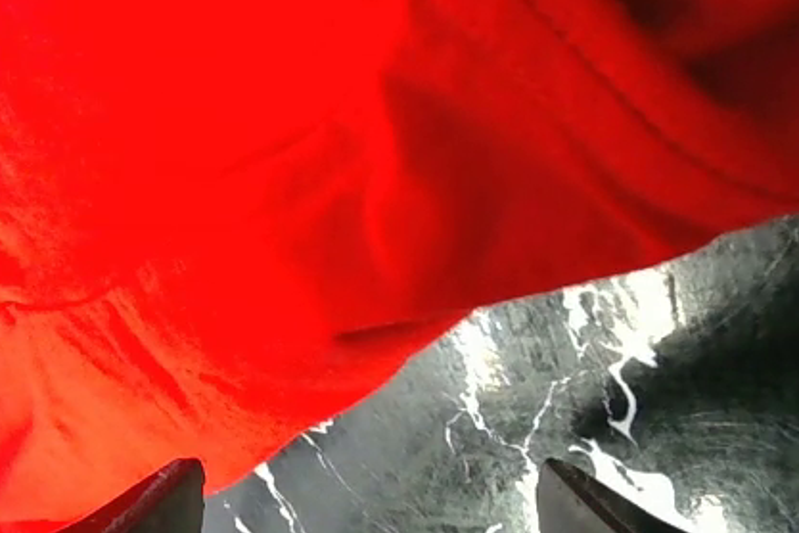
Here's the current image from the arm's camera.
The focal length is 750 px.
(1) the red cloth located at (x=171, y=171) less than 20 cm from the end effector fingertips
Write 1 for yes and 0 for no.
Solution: 1
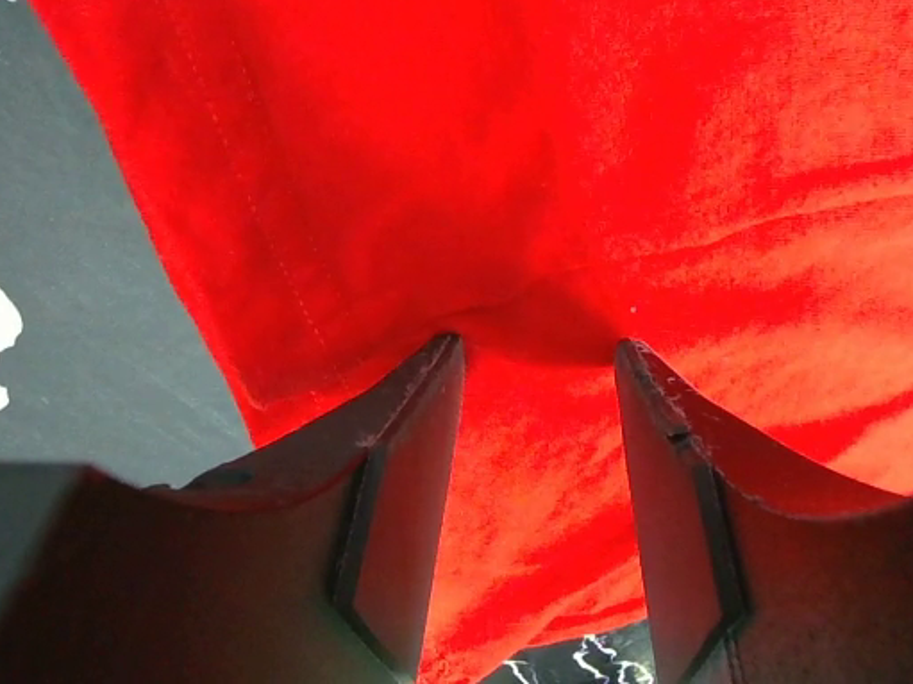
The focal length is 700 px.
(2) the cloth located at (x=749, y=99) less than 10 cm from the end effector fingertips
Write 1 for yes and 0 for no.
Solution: 1
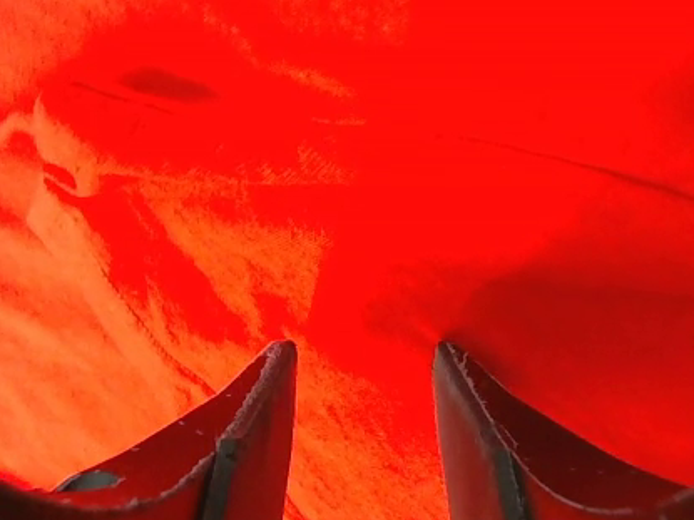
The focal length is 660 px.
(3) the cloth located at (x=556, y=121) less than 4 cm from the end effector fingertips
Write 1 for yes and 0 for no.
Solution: 0
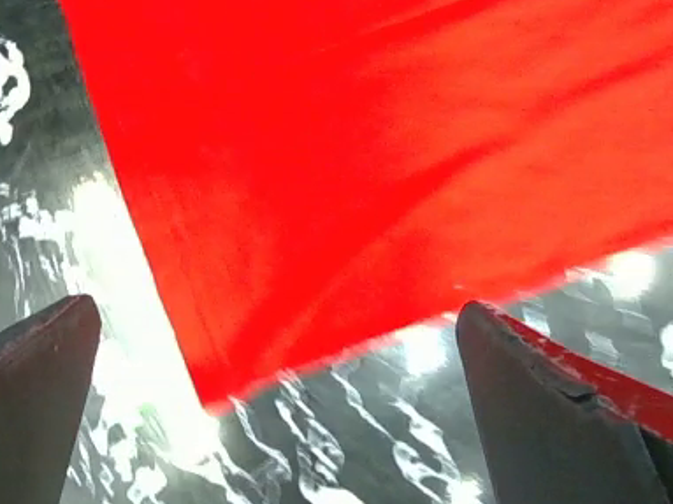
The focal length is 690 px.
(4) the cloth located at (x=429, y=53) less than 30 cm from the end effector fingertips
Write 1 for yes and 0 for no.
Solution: 1
